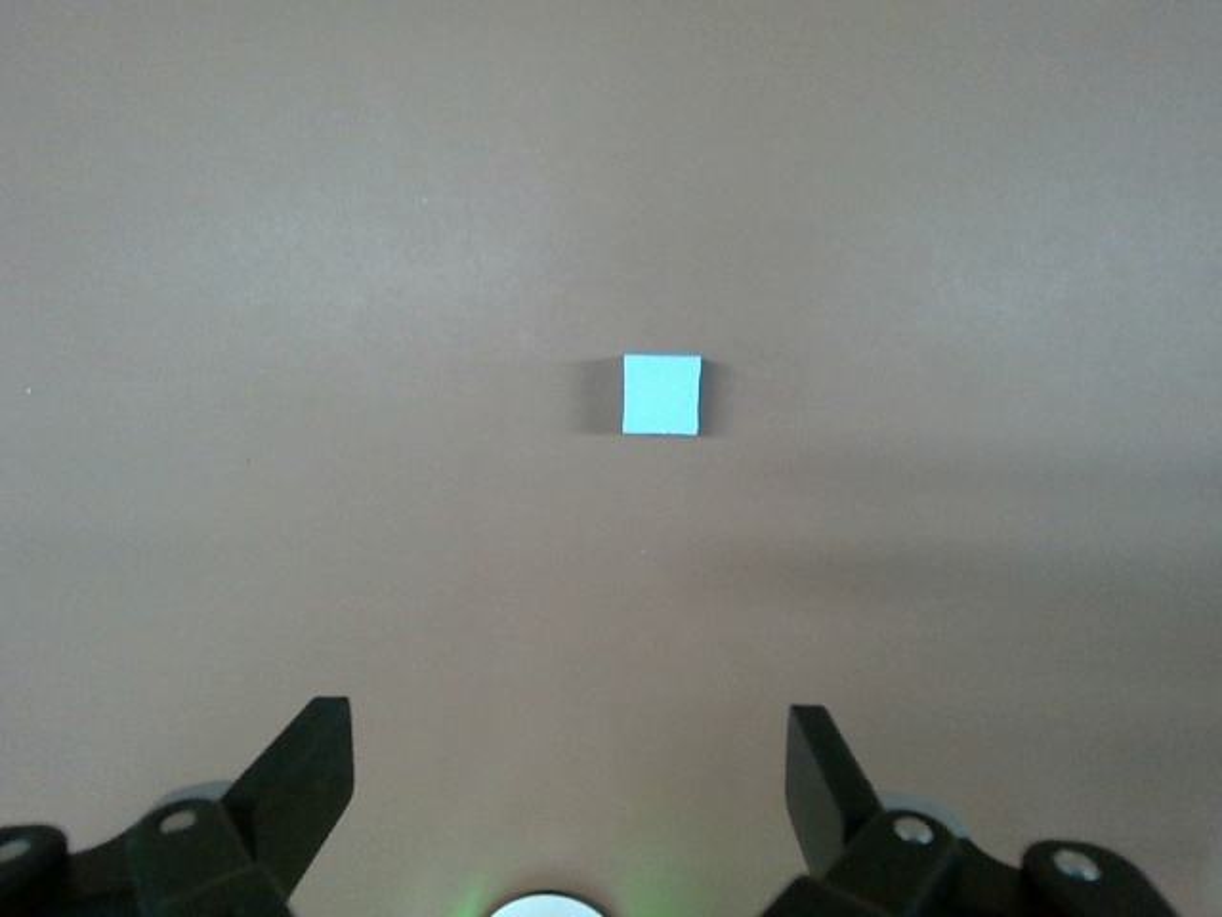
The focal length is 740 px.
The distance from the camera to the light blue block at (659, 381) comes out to 58.2 cm.
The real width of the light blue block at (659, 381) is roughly 5.7 cm.
